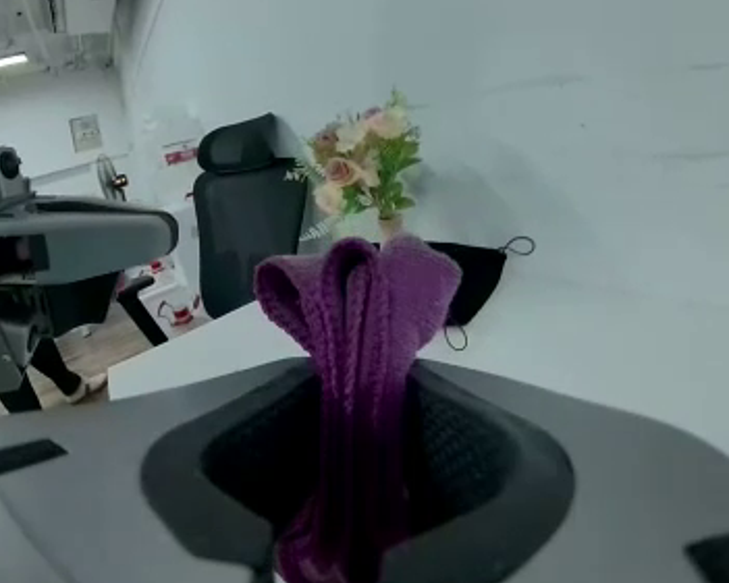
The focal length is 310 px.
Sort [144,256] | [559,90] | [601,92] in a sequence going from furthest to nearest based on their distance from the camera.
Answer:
[559,90] > [601,92] > [144,256]

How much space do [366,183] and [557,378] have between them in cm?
31.8

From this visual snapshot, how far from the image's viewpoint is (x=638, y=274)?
374mm

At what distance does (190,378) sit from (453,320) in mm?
371

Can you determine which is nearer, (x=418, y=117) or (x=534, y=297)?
(x=534, y=297)

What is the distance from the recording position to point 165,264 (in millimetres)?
1712

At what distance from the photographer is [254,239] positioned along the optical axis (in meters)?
0.919

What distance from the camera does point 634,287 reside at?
0.386 m

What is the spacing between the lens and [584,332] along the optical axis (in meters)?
0.358

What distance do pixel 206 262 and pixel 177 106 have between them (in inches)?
47.19

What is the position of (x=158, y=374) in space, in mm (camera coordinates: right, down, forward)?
(-296, 135, 428)

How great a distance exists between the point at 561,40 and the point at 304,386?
481 millimetres

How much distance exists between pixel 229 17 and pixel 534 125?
1080 mm

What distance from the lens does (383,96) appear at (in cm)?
52.8

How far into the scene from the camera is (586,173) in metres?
0.358

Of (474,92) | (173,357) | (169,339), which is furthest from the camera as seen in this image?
(169,339)

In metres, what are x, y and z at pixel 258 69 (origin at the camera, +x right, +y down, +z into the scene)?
(-0.340, -0.663, 0.774)

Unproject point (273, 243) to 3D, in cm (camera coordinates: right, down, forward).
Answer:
(-26.6, -13.1, 88.9)

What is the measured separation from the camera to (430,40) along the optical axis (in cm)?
40.1

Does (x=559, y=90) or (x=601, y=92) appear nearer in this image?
(x=601, y=92)

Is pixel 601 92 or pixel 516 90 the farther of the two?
pixel 516 90

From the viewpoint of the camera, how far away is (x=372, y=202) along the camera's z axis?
1.329 ft

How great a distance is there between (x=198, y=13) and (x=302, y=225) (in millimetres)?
1110
